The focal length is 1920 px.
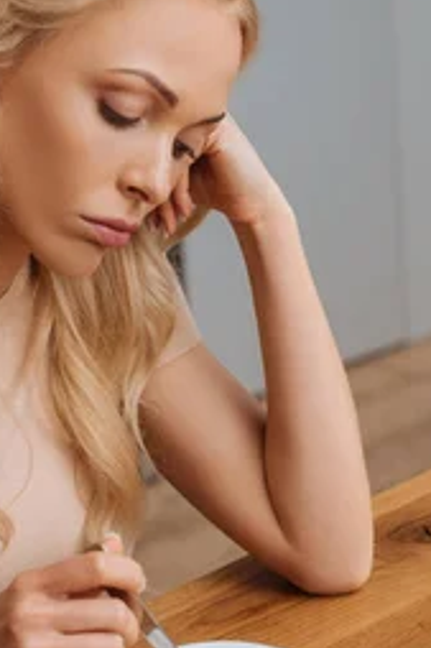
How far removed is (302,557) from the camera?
1.50 metres

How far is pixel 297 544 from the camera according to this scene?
1.51 meters

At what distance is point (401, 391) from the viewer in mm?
3934

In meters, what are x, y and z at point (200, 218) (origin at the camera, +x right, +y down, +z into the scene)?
(-0.01, -0.09, 1.71)

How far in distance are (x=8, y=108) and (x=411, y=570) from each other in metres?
0.49

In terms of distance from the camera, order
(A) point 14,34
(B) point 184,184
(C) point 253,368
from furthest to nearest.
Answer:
(C) point 253,368 > (B) point 184,184 > (A) point 14,34

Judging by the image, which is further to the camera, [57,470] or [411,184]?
[411,184]

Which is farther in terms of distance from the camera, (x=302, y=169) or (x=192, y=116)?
(x=302, y=169)

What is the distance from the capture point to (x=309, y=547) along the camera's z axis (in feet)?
4.91

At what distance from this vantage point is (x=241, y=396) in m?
1.67

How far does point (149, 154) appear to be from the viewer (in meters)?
1.41

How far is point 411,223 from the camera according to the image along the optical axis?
4.13m

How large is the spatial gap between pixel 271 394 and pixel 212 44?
0.35 m

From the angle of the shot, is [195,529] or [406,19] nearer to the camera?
[195,529]

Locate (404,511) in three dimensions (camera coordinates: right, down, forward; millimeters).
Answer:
(162, 161, 1652)

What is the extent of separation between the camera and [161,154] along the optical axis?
1414 millimetres

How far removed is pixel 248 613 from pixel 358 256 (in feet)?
8.41

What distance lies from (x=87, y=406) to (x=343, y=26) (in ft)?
8.02

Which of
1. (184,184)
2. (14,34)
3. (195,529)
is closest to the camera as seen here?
(14,34)

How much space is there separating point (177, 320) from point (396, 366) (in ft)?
8.16

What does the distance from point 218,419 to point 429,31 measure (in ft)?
8.31

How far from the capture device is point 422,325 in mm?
4195

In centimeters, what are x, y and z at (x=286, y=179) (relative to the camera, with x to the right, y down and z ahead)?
(14, -29, 385)
